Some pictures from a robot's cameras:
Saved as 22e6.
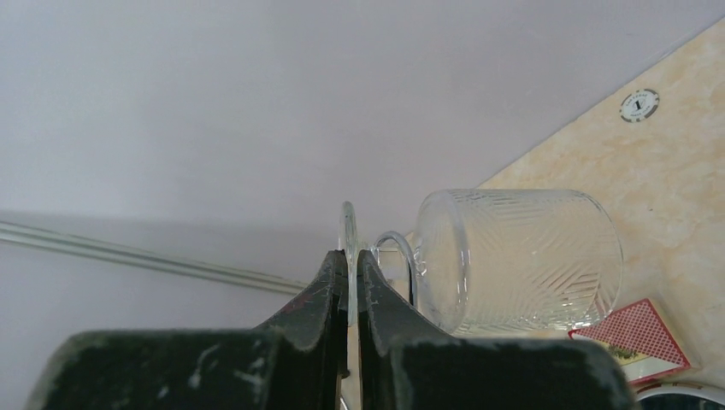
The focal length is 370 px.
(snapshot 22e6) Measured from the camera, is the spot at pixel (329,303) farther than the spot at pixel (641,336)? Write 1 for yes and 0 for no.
0
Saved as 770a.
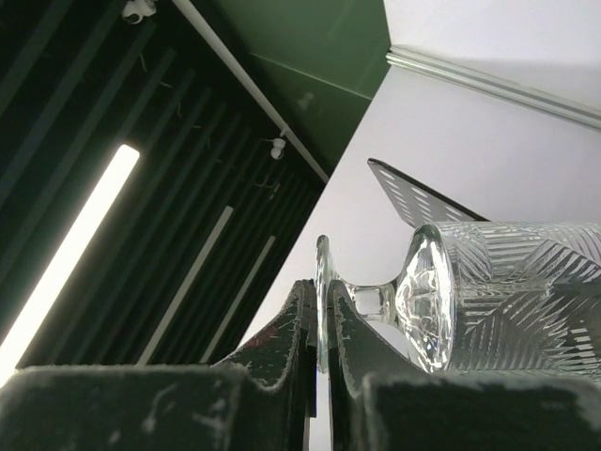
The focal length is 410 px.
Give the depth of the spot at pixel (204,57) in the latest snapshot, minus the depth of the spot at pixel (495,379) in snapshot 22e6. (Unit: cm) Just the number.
184.1
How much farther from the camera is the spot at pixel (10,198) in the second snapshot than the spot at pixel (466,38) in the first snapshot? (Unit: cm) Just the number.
112.7
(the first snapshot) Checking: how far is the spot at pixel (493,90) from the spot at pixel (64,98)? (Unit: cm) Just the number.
54.7
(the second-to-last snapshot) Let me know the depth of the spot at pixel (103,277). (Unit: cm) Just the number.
76.7
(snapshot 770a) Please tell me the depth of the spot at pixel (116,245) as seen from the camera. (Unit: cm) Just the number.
199.1
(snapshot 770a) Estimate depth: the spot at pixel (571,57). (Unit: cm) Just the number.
69.4
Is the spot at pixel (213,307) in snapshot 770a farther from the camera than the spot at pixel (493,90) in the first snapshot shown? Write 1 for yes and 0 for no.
1
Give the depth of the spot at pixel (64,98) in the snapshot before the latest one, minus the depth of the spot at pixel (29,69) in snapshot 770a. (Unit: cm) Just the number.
-88.8
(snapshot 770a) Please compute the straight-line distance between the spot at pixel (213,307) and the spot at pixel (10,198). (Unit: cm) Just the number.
164.1
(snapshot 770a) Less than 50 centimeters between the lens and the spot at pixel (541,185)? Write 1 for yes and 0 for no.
0
